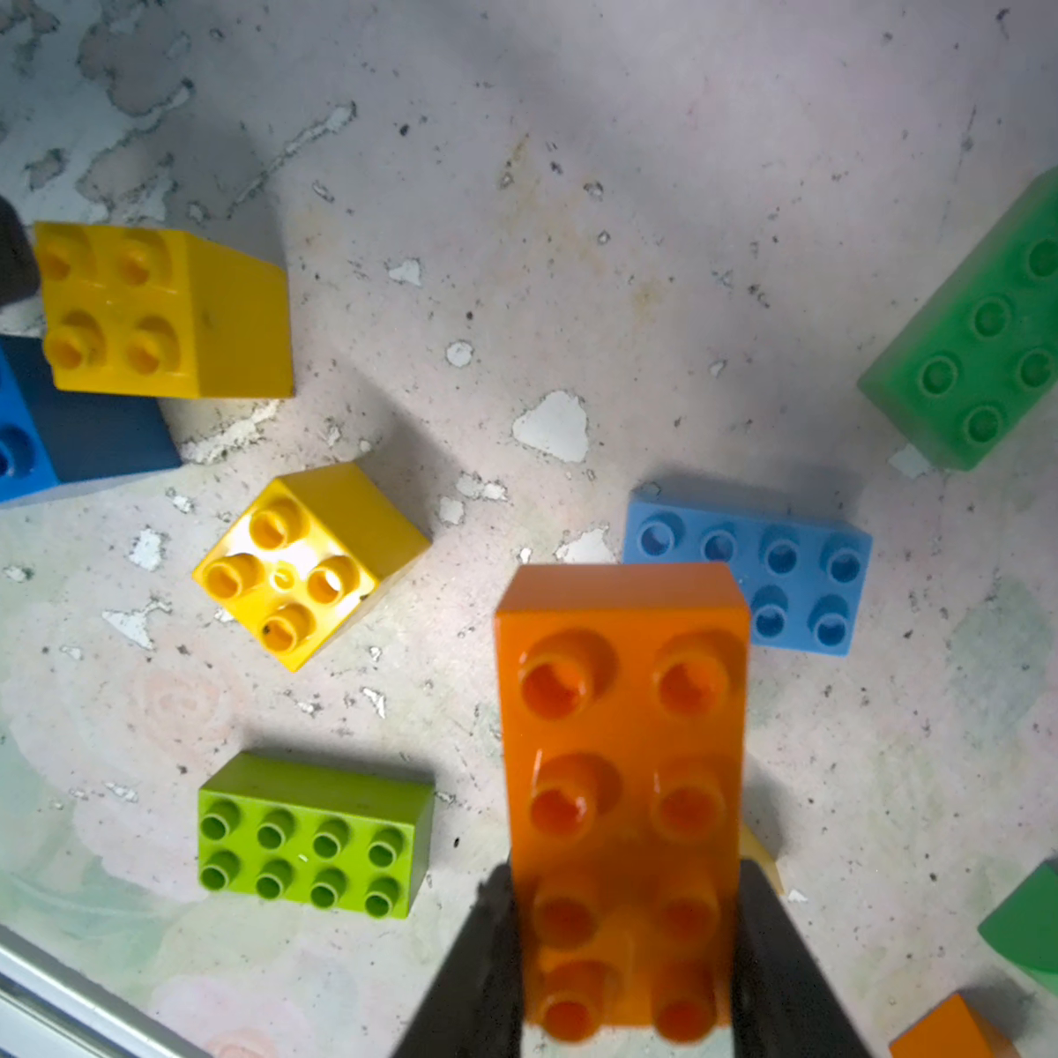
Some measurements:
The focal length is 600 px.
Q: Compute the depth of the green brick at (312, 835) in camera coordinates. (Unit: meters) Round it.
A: 0.17 m
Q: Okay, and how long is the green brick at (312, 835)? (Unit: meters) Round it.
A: 0.06 m
